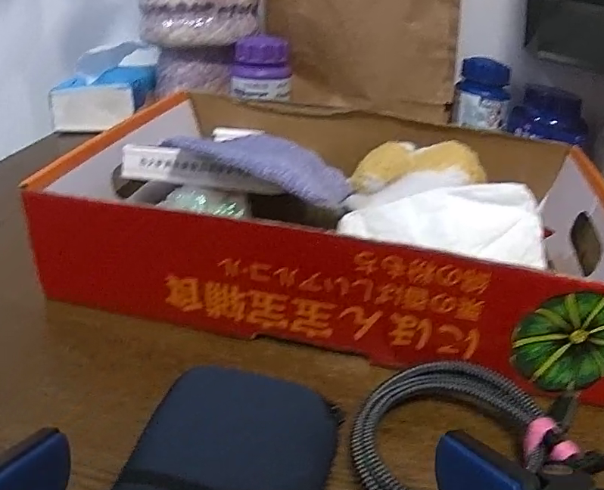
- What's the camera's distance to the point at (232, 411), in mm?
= 203
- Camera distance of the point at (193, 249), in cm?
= 26.1
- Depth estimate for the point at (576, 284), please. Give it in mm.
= 223
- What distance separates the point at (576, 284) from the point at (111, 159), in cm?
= 28.4
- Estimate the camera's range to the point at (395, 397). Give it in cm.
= 23.5
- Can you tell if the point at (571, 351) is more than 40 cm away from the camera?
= No.
